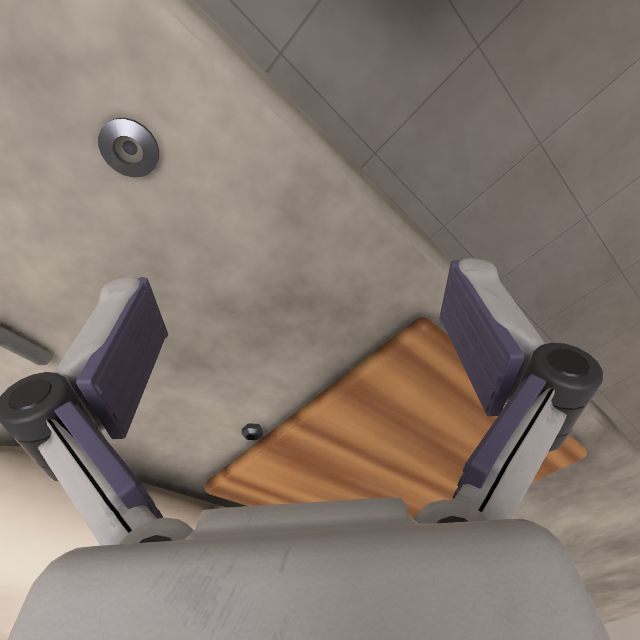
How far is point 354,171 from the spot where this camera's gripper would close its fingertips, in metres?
0.159

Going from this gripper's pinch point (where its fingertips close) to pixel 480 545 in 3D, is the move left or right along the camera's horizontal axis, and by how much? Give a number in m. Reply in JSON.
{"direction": "right", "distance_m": 0.026}

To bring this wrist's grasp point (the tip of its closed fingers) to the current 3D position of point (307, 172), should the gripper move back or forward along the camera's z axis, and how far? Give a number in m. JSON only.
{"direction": "forward", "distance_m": 0.114}

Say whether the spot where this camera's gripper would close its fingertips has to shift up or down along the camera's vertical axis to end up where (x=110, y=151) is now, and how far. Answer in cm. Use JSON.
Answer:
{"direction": "up", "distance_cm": 8.7}

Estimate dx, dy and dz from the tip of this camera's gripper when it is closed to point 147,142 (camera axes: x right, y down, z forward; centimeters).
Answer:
(-9.1, -9.2, 9.0)

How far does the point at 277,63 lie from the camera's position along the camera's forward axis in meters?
0.846

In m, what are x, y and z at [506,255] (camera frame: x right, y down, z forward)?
(0.568, -0.197, 1.223)

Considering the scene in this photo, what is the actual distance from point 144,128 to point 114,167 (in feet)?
0.099

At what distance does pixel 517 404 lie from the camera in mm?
85

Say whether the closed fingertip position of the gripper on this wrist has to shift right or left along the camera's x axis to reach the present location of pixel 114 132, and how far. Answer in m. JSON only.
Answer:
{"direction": "left", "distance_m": 0.107}

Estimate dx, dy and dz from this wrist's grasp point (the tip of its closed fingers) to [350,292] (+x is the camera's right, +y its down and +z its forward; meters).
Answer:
(0.030, -0.014, 0.177)

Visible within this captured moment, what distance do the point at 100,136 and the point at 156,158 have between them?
0.030 meters

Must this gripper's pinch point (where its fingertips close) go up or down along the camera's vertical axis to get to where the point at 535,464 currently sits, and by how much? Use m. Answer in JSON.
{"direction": "down", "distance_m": 0.037}

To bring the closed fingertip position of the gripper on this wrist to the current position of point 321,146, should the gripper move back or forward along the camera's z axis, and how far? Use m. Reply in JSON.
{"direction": "forward", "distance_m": 0.111}

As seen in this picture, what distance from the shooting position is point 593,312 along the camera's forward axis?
141.9 cm

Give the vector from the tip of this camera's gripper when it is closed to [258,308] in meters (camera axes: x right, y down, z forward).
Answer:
(-0.042, -0.001, 0.177)

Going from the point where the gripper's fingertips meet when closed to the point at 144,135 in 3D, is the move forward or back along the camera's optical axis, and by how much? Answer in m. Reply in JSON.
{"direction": "forward", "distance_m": 0.088}

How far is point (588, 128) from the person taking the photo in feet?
3.289

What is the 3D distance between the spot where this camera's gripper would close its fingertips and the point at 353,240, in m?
0.158

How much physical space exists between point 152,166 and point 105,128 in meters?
0.029
